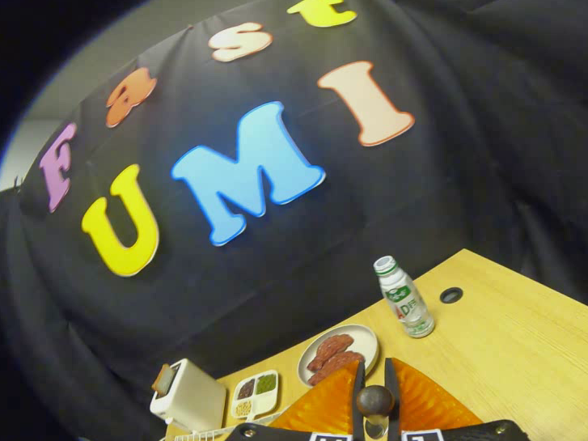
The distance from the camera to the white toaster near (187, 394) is 18.4 in.
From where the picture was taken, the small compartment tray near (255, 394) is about 20.1 in away.
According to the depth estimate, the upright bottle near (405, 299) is 15.8 in from the camera.
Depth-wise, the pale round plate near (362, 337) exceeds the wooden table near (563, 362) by 14.1 in.
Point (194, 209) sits 27.1 in from the camera.
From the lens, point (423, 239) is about 26.6 in away.
